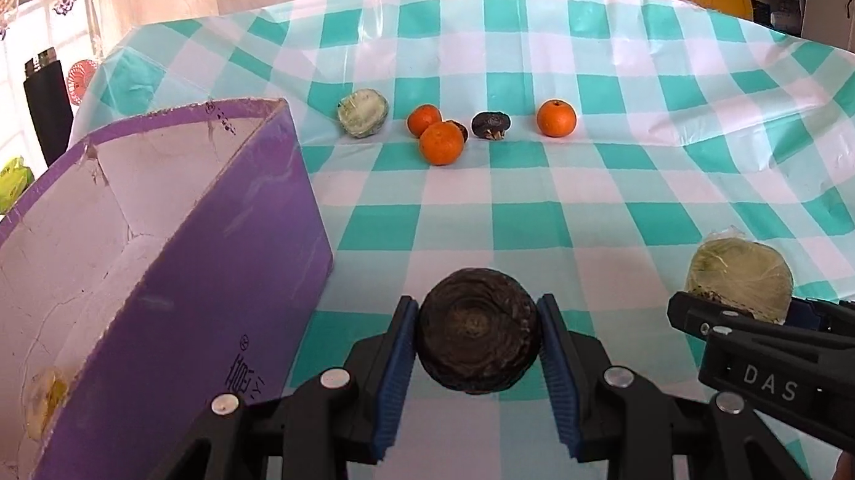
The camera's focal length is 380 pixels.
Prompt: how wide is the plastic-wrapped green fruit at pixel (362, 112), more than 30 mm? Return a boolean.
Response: True

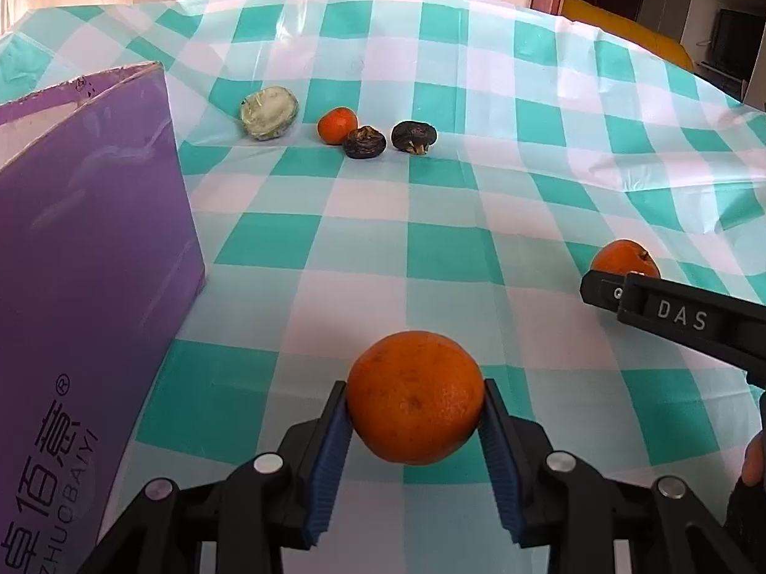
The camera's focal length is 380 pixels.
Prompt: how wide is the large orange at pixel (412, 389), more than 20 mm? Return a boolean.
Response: True

